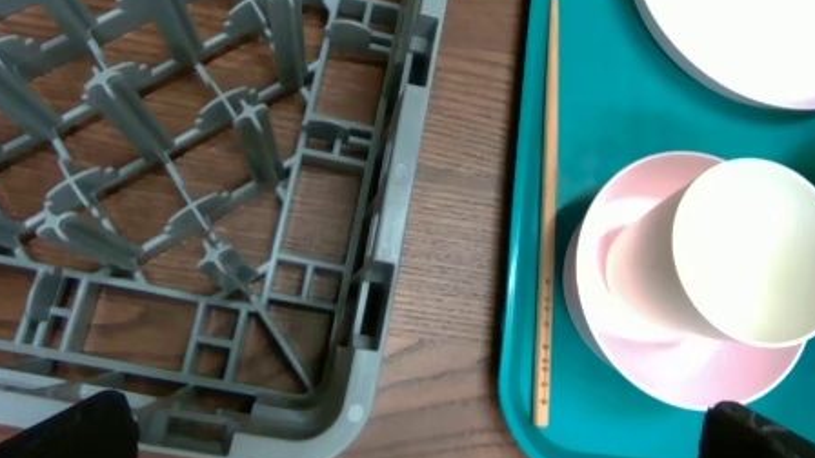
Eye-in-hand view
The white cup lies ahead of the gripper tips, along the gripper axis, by 12.9 centimeters.
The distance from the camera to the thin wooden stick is 30.5 centimeters.
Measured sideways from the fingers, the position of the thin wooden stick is 6.5 centimeters right.
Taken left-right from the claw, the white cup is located 12.2 centimeters right.
